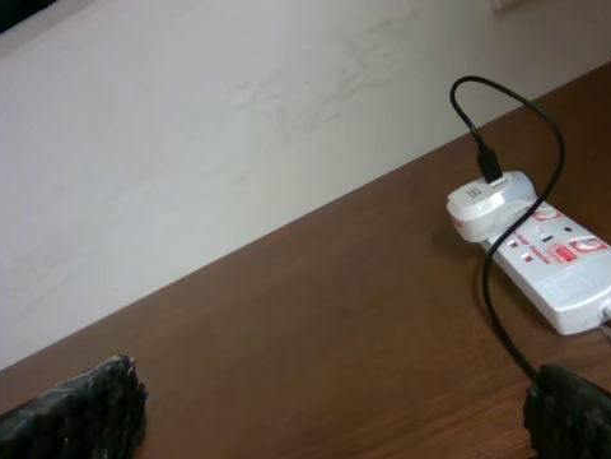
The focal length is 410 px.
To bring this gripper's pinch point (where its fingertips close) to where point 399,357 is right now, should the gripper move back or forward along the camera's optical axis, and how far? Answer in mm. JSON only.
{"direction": "forward", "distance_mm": 224}

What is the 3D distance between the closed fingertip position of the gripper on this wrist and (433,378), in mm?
221

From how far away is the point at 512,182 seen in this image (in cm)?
33.2

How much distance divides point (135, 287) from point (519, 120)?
24.75 inches

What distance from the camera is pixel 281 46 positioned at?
0.537 meters

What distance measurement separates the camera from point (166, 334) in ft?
1.777

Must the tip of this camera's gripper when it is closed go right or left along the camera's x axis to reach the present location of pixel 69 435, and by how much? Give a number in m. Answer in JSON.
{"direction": "left", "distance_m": 0.048}

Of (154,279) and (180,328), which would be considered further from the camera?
(154,279)

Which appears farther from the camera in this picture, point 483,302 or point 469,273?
point 469,273

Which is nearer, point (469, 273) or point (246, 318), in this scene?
point (469, 273)

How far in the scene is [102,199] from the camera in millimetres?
609

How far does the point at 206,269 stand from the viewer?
0.655 m

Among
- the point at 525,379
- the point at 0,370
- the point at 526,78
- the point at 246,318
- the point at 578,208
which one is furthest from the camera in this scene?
the point at 0,370

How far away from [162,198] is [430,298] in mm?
422

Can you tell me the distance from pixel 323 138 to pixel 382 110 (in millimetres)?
92

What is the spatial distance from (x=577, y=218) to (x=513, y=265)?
98mm

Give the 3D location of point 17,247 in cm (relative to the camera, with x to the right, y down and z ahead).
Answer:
(-41.8, 2.7, 63.3)

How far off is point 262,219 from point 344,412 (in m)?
0.380

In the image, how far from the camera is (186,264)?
664 mm

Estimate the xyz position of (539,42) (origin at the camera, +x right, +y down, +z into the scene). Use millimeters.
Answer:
(329, -263, 553)

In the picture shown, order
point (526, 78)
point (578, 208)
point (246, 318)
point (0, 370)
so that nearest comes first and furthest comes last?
point (578, 208) → point (246, 318) → point (526, 78) → point (0, 370)

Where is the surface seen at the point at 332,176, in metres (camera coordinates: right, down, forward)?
(0.042, -0.079, 0.618)

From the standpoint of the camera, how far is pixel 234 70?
0.547 m

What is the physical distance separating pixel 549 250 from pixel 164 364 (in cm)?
41.4

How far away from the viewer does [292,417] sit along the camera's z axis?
0.324 meters

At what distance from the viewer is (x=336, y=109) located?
1.889ft

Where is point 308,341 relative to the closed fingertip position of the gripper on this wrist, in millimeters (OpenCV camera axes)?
(-4, 70, 295)
